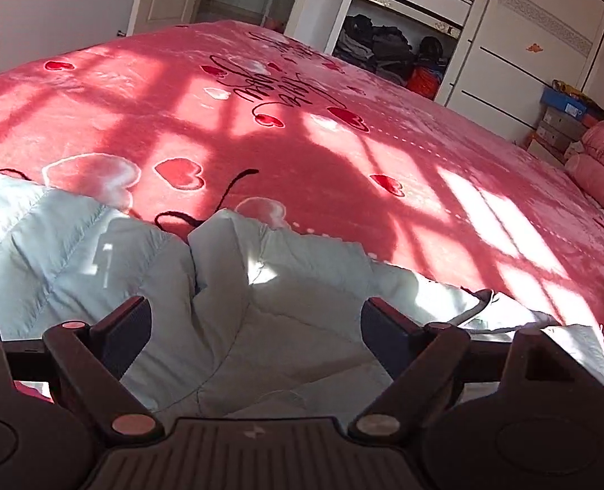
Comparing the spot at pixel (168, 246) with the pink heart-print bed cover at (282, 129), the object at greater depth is the pink heart-print bed cover at (282, 129).
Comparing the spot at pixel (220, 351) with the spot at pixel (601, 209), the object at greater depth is the spot at pixel (601, 209).
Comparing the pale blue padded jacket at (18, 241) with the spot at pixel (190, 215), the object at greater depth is the spot at pixel (190, 215).
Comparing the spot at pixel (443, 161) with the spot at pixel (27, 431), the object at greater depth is the spot at pixel (443, 161).
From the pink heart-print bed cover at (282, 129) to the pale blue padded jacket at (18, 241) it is 16 inches.
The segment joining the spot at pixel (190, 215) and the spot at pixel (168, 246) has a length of 3 inches.
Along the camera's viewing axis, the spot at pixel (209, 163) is 16 inches out.
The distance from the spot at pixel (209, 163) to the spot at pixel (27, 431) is 15 inches.
